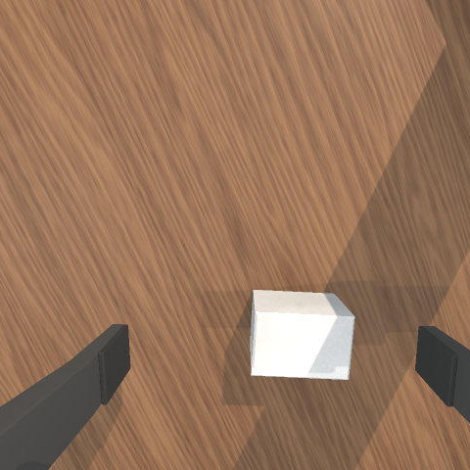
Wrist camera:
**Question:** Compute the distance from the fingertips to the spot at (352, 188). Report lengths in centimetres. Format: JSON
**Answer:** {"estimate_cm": 8}

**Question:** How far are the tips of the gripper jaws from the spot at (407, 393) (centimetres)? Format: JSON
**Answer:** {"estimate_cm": 9}

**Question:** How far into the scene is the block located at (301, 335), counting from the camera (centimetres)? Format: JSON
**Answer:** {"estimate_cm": 13}

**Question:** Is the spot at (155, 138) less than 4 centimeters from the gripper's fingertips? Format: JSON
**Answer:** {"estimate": false}

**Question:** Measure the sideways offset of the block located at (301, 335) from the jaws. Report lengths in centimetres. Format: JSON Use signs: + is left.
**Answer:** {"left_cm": -1}

